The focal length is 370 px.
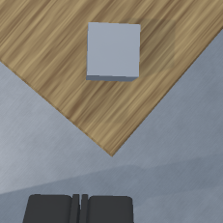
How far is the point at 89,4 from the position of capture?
1.057 feet

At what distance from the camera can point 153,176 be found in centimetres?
108.6

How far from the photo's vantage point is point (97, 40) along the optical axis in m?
0.28

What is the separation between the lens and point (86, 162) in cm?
107.0

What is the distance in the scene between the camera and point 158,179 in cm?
108.8
